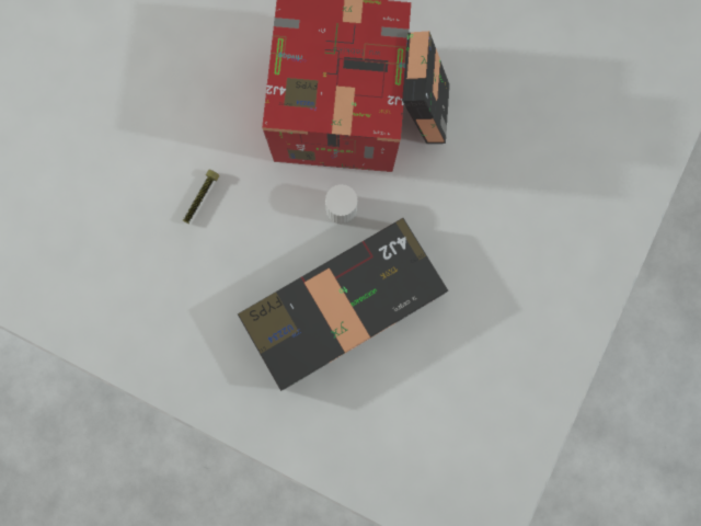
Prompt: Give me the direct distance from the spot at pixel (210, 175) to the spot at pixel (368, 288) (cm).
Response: 14

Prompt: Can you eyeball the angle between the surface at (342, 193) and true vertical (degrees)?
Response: 90

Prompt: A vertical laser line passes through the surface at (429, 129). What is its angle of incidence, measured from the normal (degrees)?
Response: 90

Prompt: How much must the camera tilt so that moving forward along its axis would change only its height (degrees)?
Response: 9

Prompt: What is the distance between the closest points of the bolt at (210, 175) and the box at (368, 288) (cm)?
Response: 8

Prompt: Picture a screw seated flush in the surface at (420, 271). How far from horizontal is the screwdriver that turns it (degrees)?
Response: 90

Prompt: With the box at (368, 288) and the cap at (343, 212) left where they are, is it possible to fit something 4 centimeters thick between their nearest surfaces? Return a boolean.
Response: false

